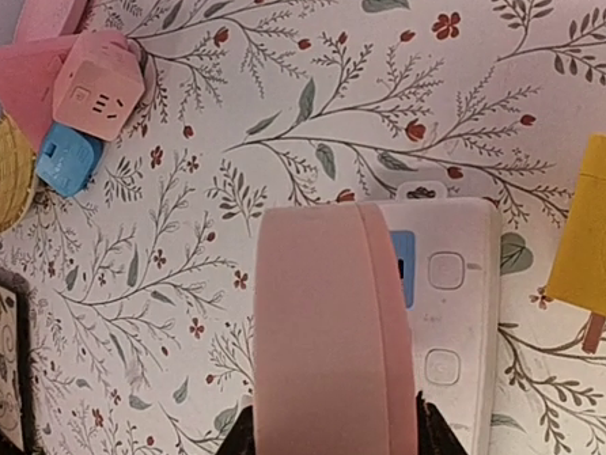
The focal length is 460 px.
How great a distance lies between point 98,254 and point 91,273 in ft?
0.069

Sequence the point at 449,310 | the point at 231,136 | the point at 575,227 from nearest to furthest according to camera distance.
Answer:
the point at 575,227 < the point at 449,310 < the point at 231,136

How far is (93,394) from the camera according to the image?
0.389m

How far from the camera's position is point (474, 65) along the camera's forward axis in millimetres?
213

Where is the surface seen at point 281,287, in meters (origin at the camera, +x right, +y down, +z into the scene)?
(-0.004, 0.011, 0.084)

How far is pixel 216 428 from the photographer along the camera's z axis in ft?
0.975

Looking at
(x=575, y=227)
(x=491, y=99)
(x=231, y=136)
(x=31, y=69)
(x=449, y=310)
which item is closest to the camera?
(x=575, y=227)

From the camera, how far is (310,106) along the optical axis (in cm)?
26.8

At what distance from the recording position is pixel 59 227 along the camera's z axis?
44.1 cm

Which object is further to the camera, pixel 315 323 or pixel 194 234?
pixel 194 234

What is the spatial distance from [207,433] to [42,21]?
1.808 feet

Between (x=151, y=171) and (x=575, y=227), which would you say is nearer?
(x=575, y=227)

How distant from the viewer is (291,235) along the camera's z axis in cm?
9.4

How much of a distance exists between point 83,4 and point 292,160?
1.198ft

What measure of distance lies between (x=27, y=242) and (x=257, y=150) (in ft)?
1.203

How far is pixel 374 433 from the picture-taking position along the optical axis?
73 millimetres

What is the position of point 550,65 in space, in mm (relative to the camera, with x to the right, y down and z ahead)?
(119, -76, 191)

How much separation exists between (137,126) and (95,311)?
0.169m

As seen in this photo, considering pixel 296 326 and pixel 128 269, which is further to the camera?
pixel 128 269

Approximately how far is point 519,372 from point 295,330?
16.1 cm

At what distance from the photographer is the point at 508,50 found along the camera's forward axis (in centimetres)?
20.2

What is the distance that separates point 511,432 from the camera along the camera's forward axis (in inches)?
7.56

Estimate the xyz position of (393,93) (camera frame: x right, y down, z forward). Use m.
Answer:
(0.048, -0.072, 0.238)
